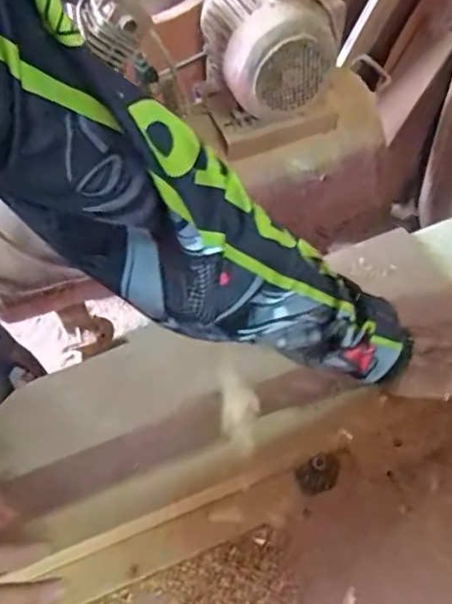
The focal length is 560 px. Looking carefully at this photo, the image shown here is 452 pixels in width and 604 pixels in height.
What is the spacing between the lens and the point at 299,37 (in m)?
0.93

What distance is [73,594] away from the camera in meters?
0.46

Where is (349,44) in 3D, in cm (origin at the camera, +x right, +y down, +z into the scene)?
(31.8, -66.3, 143.8)

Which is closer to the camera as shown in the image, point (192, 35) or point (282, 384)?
point (282, 384)

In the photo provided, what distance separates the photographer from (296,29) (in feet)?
3.03

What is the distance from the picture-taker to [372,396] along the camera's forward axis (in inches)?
20.88

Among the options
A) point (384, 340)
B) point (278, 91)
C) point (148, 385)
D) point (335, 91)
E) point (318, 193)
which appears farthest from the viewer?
point (318, 193)

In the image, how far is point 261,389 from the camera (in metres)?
0.57

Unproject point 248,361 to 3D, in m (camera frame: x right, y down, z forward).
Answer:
(0.024, 0.064, 0.612)

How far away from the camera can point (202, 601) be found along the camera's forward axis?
1.521 ft

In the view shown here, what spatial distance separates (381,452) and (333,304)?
16.4 centimetres

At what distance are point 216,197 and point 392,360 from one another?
8.53 inches

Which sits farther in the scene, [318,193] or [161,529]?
[318,193]

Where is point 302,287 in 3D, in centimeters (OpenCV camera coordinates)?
(5.9, -1.1, 43.2)

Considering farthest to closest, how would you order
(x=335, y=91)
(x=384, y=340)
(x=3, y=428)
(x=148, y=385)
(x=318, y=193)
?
(x=318, y=193) > (x=335, y=91) > (x=148, y=385) > (x=3, y=428) > (x=384, y=340)

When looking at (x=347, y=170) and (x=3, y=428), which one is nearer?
(x=3, y=428)

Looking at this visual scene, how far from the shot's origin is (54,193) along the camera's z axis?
0.32 meters

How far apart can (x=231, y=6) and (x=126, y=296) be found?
796mm

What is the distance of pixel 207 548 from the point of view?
482 mm

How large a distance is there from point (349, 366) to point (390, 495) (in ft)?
0.40

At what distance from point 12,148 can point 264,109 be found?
0.79 metres

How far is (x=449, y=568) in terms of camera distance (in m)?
0.46
